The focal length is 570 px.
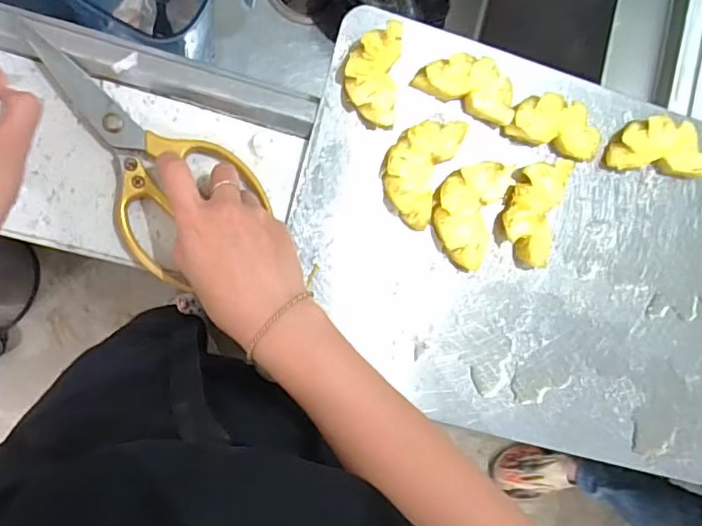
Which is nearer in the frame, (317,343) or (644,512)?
(317,343)

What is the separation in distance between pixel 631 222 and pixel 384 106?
21.5 cm

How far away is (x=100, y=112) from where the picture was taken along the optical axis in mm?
370

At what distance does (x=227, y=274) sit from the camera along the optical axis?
322 mm

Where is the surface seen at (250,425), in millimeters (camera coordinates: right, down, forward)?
(-62, 100, 347)

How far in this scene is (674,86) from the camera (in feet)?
1.560

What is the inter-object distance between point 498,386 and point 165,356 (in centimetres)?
26.5

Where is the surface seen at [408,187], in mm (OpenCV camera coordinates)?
(40, -53, 403)

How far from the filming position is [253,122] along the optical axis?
40.4cm

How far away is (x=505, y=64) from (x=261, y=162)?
191 mm

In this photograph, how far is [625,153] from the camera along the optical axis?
44.1 centimetres

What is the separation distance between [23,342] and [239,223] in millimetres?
937

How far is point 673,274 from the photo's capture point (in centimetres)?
46.1

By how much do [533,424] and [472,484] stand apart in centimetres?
16.8

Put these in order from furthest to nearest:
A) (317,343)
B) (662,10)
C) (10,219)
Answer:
1. (662,10)
2. (10,219)
3. (317,343)

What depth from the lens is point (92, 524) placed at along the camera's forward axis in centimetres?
19.5

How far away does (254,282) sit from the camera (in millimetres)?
321

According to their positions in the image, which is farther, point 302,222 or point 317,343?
point 302,222

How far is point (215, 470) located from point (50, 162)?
9.71 inches

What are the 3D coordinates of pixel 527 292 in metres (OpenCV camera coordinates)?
(0.131, 0.022, 0.435)

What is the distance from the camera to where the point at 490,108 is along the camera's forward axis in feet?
1.369

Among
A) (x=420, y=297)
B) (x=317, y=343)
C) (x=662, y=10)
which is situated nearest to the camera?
(x=317, y=343)

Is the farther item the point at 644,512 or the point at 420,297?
the point at 644,512
